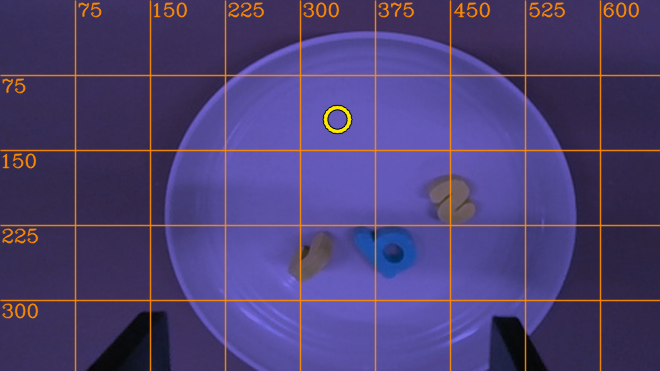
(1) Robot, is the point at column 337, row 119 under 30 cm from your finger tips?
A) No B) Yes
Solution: B)
